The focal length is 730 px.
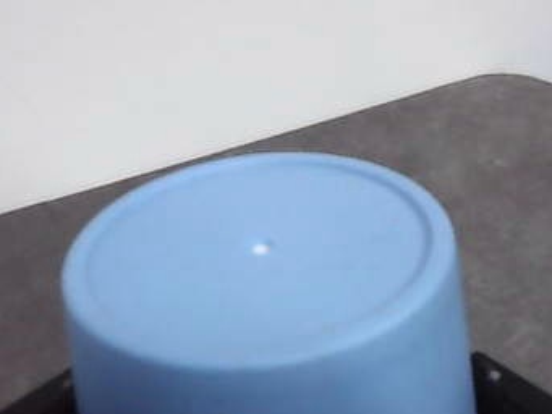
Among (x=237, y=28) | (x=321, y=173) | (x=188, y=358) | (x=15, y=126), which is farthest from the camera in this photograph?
(x=237, y=28)

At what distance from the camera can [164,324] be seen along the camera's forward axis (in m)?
0.090

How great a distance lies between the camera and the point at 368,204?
106 mm

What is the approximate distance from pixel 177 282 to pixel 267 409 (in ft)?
0.073

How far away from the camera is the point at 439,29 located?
78.2 centimetres

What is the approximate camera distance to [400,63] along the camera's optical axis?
2.549ft

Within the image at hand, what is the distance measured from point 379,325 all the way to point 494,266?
492 mm

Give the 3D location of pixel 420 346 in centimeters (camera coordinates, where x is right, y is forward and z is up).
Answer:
(1.8, 9.0, -1.7)

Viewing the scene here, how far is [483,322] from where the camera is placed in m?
0.496

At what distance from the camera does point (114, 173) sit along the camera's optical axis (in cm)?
66.6

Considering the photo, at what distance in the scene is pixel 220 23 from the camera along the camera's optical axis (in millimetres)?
655

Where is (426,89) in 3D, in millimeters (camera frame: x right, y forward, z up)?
(173, 846, 134)

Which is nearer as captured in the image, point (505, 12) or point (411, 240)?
point (411, 240)

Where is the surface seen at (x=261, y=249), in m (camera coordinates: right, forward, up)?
(-0.002, 0.100, -0.006)

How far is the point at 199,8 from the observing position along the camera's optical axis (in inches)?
25.20

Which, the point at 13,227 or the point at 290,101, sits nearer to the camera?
the point at 13,227

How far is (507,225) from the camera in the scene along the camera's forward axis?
600 mm

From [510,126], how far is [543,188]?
13.0 cm

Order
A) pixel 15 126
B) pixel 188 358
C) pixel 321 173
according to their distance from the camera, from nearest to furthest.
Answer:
pixel 188 358, pixel 321 173, pixel 15 126

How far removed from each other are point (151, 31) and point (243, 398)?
1.898 ft

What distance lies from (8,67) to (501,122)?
19.10 inches

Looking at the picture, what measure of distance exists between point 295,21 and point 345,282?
626 millimetres

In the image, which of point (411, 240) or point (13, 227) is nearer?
point (411, 240)
